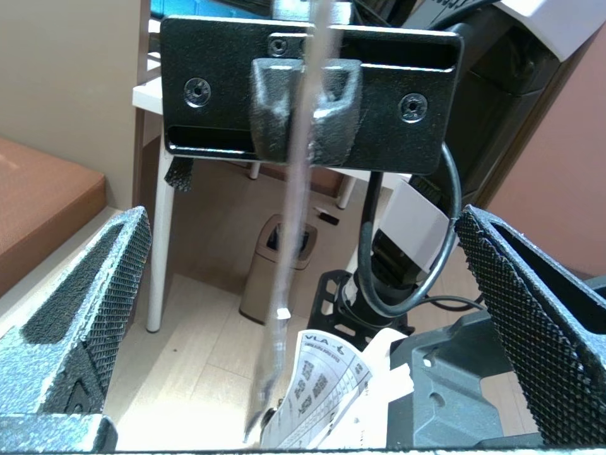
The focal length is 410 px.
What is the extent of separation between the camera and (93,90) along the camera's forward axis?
2.553ft

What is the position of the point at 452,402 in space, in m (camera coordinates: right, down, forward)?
(0.077, 0.092, 0.219)

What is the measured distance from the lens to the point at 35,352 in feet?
0.235

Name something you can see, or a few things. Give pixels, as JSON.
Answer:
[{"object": "small waste bin", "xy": [270, 265]}]

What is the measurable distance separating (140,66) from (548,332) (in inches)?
32.32

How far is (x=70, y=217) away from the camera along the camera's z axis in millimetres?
775

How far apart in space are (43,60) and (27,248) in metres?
0.375

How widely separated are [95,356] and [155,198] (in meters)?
0.976

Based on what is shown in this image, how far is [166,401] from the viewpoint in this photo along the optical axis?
102.2 centimetres

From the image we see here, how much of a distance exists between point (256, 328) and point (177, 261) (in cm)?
37.4

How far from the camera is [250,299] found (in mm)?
1274

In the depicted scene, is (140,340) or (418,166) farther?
(140,340)

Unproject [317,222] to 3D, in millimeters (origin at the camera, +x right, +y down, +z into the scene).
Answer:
(57, -19, 1824)

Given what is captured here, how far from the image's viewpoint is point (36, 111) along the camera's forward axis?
2.701ft

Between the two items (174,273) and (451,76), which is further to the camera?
(174,273)

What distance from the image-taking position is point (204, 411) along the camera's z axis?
1.038 meters

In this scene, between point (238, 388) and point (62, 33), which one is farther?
point (238, 388)

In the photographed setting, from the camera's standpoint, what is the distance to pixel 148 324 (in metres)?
1.154
